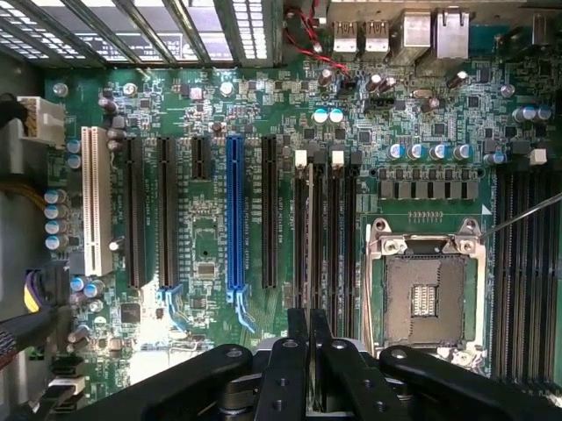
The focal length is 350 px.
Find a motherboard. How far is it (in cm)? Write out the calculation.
Location: (201, 219)
Edge pixels: (65, 227), (496, 200)
Apparent span = √((496 - 65)² + (227 - 200)²) = 432 px
True span ≈ 26.6 cm
Depth = focal length × true span / apparent span = 350 × 26.6 / 432 = 21.6 cm
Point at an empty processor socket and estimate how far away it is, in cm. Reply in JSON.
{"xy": [428, 294], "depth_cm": 21.2}
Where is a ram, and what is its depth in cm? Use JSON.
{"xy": [310, 235], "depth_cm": 20.5}
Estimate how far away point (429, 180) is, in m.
0.21
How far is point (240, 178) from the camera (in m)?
0.20
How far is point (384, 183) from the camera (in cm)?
20.6
